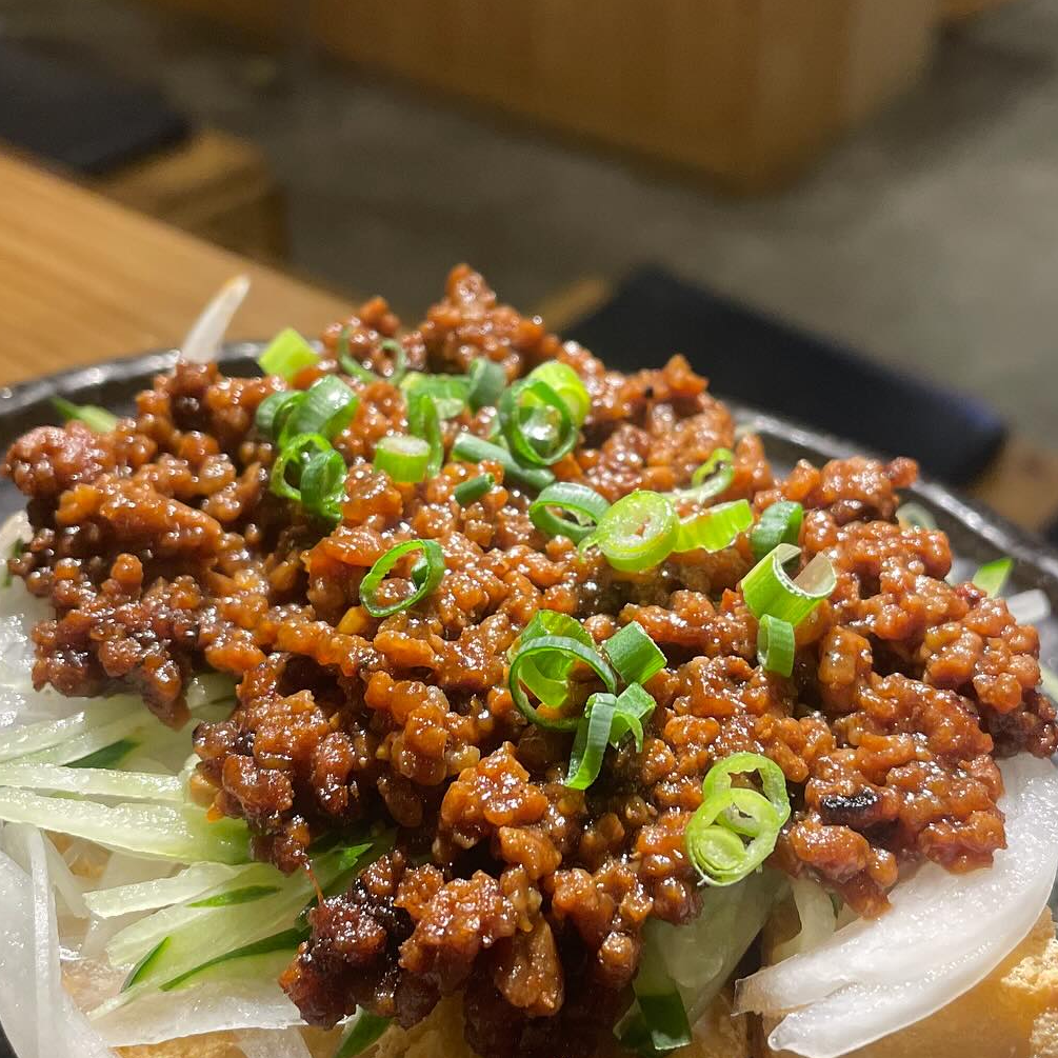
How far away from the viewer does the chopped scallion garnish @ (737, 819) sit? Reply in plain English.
Roughly 9.6 inches.
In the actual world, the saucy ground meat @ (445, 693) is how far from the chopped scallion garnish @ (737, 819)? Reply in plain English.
Around 1.3 inches.
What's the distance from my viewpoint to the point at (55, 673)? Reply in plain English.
Roughly 10.6 inches from the viewpoint.
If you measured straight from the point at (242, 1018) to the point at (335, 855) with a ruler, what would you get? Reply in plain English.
I'd say 0.8 inches.
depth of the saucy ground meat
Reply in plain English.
It's 9.9 inches away.
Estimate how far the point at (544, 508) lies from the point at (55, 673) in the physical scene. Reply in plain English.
Around 2.3 inches, point to point.
